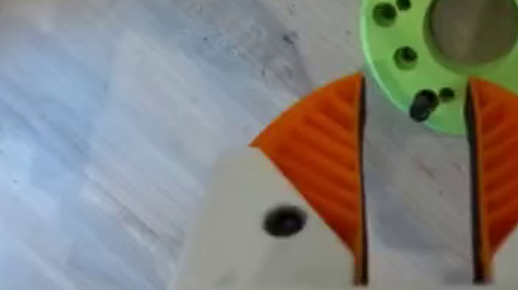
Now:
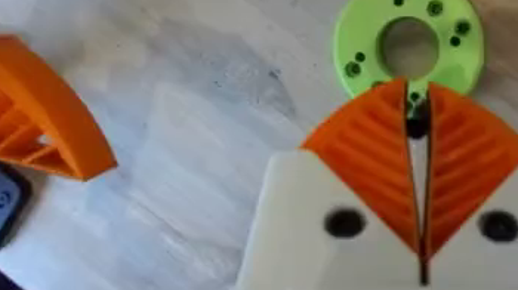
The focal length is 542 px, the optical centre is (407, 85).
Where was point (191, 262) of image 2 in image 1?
[164, 265]
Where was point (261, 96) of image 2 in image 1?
[268, 67]
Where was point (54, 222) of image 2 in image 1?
out of view
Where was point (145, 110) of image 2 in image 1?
[106, 65]
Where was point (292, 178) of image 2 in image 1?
on the gripper
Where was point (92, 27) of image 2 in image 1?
out of view
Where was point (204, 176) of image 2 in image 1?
[185, 163]
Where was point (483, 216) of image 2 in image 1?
on the gripper
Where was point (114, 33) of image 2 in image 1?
out of view
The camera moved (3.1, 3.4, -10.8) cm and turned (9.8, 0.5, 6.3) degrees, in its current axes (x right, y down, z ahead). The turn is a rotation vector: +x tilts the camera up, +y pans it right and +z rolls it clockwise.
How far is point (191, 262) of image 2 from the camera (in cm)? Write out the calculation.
Same point in image 1: (164, 265)
Lens distortion: small
With the camera's turn undone = (164, 265) rotated by (-9.8, -0.5, -6.3) degrees = (167, 405)
Parallax in y = 405 - 262 = 143 px
Pixels from centre = 405 - 85 = 320 px
Depth = (focal length × move down - pixels from centre × move ahead) / parallax = (542 × 3.4 - 320 × (-10.8)) / 143 = (1842.8 - (-3456)) / 143 = 5298.8 / 143 = 37.1 cm
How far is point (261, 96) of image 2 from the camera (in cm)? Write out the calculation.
Same point in image 1: (268, 67)
Lens distortion: small
With the camera's turn undone = (268, 67) rotated by (-9.8, -0.5, -6.3) degrees = (265, 176)
Parallax in y = 176 - 96 = 80 px
Pixels from centre = 176 - 85 = 91 px
Depth = (focal length × move down - pixels from centre × move ahead) / parallax = (542 × 3.4 - 91 × (-10.8)) / 80 = (1842.8 - (-982.8)) / 80 = 2825.6 / 80 = 35.3 cm
